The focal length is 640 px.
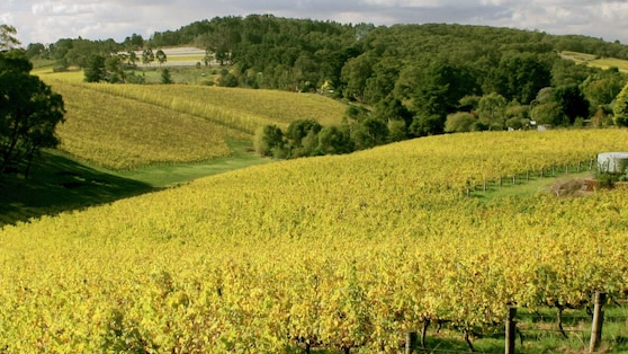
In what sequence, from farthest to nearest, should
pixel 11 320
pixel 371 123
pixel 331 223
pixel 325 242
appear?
pixel 371 123
pixel 331 223
pixel 325 242
pixel 11 320

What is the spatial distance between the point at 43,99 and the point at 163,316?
47.6 meters

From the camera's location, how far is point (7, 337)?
13.9m

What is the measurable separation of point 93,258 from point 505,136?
1857 inches

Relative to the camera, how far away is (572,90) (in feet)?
257

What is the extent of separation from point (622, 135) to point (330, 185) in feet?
105

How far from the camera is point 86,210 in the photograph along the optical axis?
44.4 m

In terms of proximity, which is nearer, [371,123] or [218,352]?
[218,352]

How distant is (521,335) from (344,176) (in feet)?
102

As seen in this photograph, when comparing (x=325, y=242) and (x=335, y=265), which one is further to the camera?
(x=325, y=242)

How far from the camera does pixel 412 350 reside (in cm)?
1255

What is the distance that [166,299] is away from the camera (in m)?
17.3

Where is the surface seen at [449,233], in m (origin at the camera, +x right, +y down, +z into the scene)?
(6.30, 2.64, 29.50)

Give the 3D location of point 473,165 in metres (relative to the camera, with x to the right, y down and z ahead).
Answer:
(11.52, -0.85, 45.92)

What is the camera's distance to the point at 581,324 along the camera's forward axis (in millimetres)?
17265

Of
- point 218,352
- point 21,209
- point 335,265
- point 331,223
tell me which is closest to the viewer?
point 218,352

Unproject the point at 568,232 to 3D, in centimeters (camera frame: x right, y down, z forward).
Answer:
(1007, 220, 2505)

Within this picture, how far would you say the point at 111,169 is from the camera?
68004 mm

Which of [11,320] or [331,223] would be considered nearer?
[11,320]

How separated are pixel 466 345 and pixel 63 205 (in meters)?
42.8

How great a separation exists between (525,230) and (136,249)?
18.0 metres

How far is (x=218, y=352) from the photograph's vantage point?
11.7m

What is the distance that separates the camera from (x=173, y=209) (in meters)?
40.8
